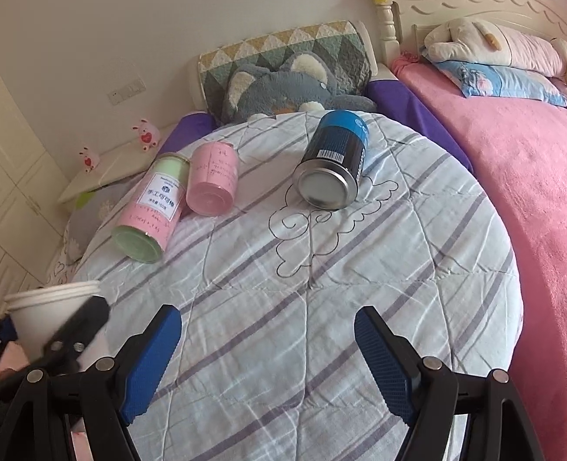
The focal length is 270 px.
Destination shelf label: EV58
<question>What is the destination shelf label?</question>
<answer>EV58</answer>
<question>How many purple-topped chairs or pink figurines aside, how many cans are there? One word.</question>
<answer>Three</answer>
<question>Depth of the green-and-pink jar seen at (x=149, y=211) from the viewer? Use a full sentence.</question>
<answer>The distance between the lens and the green-and-pink jar seen at (x=149, y=211) is 26.2 cm.</answer>
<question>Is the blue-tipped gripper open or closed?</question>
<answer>The gripper is open.</answer>
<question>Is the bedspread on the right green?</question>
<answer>No, it's pink.</answer>
